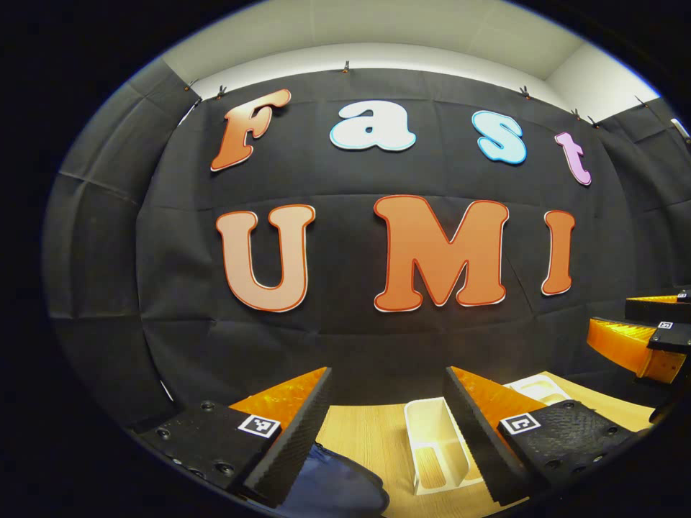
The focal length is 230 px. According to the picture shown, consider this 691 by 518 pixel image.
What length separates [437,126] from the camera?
53.2 centimetres

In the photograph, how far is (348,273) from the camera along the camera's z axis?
0.57m

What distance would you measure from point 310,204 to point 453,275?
1.374ft

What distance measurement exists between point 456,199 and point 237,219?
611 mm

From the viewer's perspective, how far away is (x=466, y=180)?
531 millimetres

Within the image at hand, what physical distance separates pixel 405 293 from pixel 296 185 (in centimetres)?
42.9

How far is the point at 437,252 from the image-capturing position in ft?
1.74

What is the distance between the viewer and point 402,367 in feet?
1.91

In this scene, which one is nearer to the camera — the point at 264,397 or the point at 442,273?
the point at 264,397

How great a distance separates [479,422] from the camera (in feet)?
0.18

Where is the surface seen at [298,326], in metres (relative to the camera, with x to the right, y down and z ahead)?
(-0.137, 0.210, 0.610)

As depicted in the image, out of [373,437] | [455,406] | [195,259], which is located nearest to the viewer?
[455,406]

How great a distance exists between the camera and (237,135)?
604 millimetres

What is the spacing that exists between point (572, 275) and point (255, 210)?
105.1 cm

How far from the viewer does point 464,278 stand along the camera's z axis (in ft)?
1.75

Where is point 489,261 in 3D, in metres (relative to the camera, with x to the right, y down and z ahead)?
(0.378, 0.005, 0.520)

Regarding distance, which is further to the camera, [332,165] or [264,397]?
[332,165]

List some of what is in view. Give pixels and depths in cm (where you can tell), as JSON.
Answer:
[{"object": "white slotted bookshelf", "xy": [431, 446]}, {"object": "dark blue schoolbag", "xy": [337, 489]}, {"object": "wooden table", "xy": [370, 432], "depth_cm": 47.5}]
